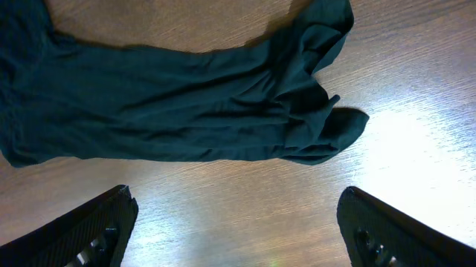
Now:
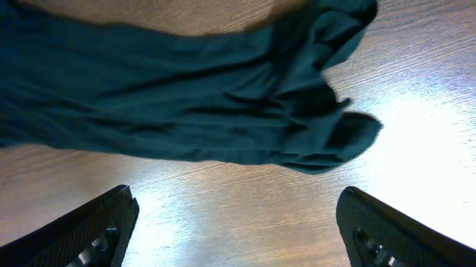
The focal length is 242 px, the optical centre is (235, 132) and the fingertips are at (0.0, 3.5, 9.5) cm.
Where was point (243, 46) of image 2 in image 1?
[246, 58]
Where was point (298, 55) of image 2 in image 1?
[291, 62]
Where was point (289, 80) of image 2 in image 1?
[285, 83]
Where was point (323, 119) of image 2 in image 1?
[317, 114]
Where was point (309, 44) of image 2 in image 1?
[299, 53]
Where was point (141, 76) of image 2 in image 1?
[159, 88]
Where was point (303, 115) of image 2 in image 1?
[299, 112]
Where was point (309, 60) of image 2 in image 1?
[301, 65]
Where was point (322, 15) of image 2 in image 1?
[308, 29]
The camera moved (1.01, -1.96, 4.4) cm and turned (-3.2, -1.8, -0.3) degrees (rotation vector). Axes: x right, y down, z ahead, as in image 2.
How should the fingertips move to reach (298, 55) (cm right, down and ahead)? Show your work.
In image 1: (291, 62)
Lens distortion: small
Corrected for the turn = (291, 62) rotated by (3.2, 1.8, 0.3) degrees = (301, 47)
Shift in y = 47 - 55 = -8 px, too small to triangulate
Depth by eye ≈ 22.5 cm
Right of the camera = (x - centre x) · depth / focal length = (298 - 235) · 22.5 / 242 = 5.9 cm
Down from the camera = (y - centre y) · depth / focal length = (55 - 132) · 22.5 / 242 = -7.2 cm
Offset = (right, down, depth) - fingertips = (5.9, -7.2, 22.5) - (0.0, 3.5, 9.5) = (5.9, -10.7, 13.0) cm
If I closed now, would that point be between the fingertips? no
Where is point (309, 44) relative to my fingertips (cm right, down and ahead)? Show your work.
In image 1: (299, 53)
Lens distortion: small
Corrected for the turn = (299, 53) rotated by (3.2, 1.8, 0.3) degrees = (309, 37)
Shift in y = 37 - 44 = -7 px, too small to triangulate
Depth by eye ≈ 21.9 cm
Right of the camera = (x - centre x) · depth / focal length = (309 - 235) · 21.9 / 242 = 6.7 cm
Down from the camera = (y - centre y) · depth / focal length = (44 - 132) · 21.9 / 242 = -8.0 cm
Offset = (right, down, depth) - fingertips = (6.7, -8.0, 21.9) - (0.0, 3.5, 9.5) = (6.7, -11.5, 12.4) cm
If I closed now, would that point be between the fingertips? no
